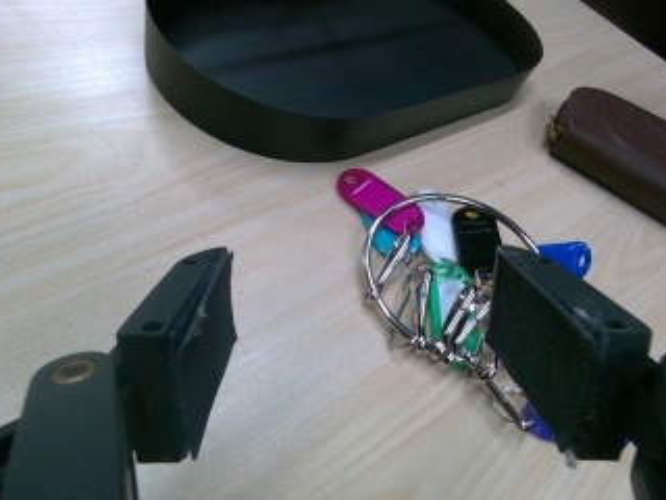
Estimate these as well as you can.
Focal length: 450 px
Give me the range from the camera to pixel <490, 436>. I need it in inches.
6.8 inches
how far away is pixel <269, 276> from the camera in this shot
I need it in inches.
7.2 inches
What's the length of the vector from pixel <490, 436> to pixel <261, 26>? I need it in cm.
26.4 centimeters
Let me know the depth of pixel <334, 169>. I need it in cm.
23.1 centimeters
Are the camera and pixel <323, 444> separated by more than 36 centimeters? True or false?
false
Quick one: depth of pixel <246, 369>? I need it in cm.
15.8 centimeters
